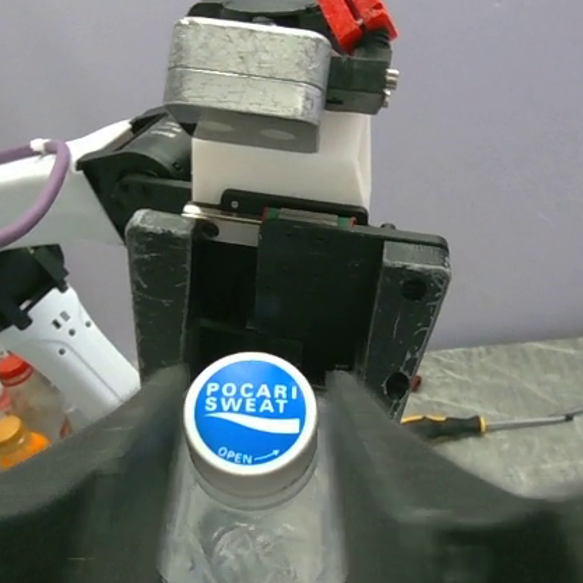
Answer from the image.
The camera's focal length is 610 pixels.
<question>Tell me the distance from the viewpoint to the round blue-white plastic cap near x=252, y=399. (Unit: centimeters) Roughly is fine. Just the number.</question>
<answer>13</answer>
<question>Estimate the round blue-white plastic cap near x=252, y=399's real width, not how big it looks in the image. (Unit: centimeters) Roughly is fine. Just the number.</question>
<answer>3</answer>
